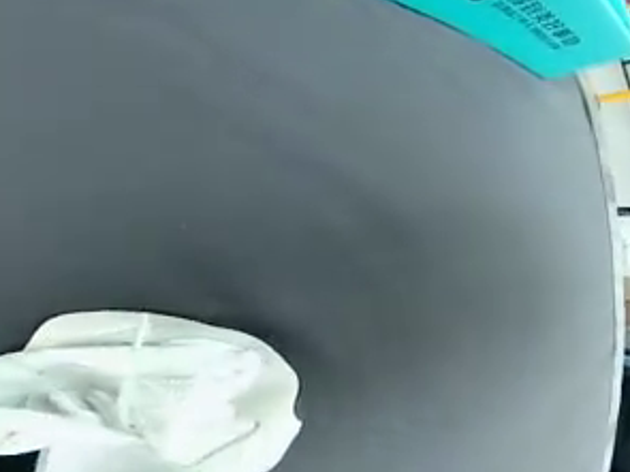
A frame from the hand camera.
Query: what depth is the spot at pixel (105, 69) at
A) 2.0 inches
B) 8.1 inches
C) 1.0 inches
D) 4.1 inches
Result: B
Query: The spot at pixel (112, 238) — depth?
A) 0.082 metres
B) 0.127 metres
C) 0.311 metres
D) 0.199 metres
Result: D
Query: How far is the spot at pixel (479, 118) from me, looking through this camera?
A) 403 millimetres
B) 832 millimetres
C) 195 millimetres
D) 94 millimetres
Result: A
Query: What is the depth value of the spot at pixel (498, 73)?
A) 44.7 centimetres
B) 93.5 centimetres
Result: A
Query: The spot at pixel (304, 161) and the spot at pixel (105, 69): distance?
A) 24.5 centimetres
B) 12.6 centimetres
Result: B
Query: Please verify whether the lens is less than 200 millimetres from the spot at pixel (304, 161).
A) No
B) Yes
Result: A
